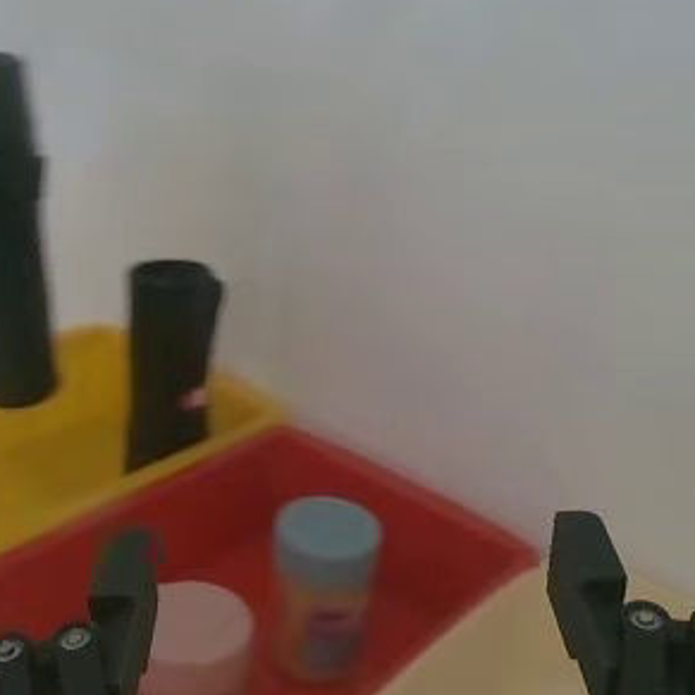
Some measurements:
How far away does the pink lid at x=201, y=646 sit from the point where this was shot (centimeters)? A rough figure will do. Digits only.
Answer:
36
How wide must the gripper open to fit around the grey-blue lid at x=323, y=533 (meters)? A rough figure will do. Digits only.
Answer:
0.05
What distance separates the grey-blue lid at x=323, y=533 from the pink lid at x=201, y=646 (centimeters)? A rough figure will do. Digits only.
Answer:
10
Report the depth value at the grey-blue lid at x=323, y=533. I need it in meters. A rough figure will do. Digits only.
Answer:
0.44
